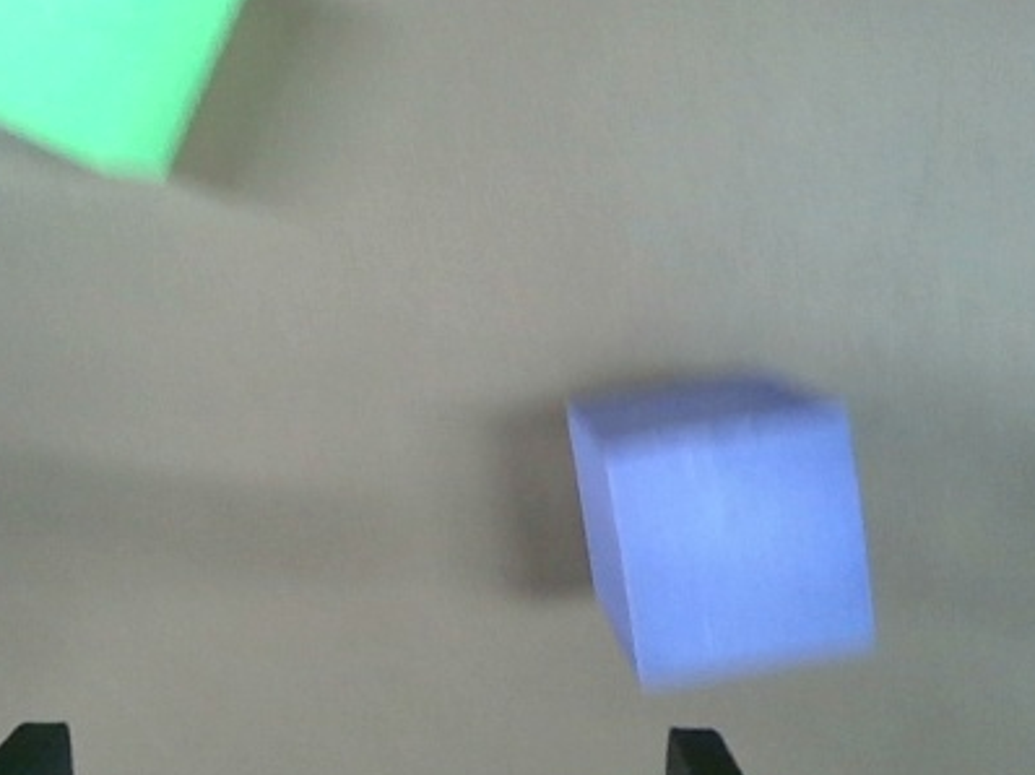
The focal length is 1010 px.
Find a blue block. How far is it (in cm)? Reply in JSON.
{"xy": [721, 503], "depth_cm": 23.7}
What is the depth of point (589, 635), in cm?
30.8
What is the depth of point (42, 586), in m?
0.302
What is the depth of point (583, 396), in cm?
29.4
